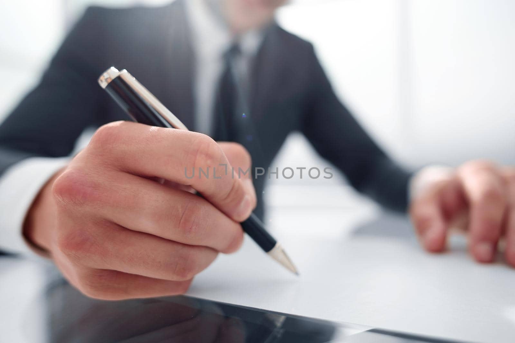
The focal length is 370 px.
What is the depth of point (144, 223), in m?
0.17
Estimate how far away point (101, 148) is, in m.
0.17
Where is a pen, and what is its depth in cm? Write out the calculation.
Location: (166, 119)
Edges: (107, 70), (297, 273)
Span in the image = √((297 − 107)² + (273 − 70)²) = 278 px
Real span ≈ 13.0 cm
Distance from the camera = focal length × real span / span in the image = 370 × 13.0 / 278 = 17.3 cm
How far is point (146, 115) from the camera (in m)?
0.17
